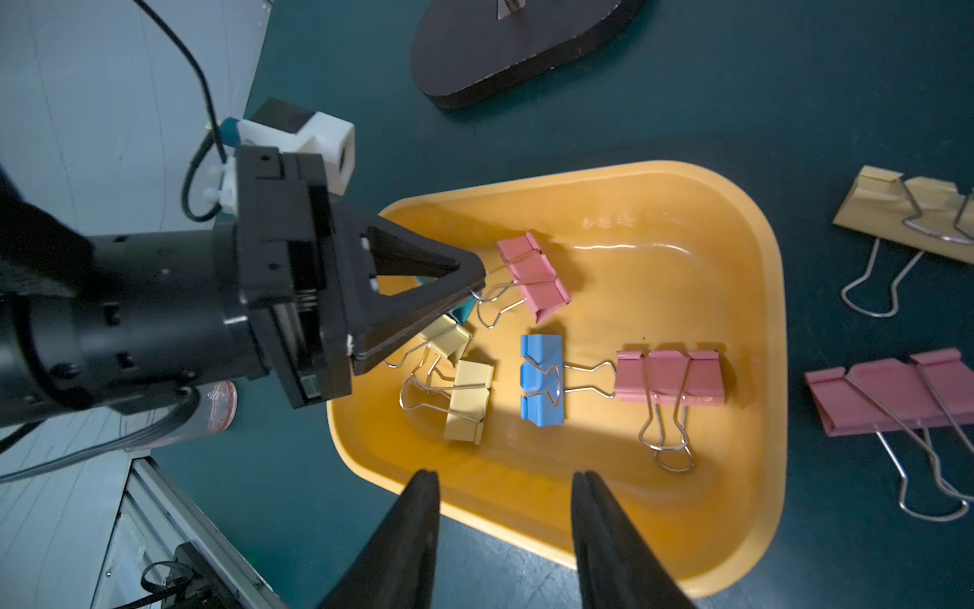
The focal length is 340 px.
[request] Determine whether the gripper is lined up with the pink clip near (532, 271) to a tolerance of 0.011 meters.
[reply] No
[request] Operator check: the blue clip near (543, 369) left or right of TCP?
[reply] Right
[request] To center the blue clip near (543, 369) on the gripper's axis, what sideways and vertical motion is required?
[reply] Right 0.030 meters / down 0.045 meters
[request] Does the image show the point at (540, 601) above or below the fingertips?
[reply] Below
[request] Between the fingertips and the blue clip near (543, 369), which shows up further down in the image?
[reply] The fingertips
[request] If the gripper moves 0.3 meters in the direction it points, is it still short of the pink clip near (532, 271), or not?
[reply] No
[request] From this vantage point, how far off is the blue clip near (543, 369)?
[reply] 0.216 meters
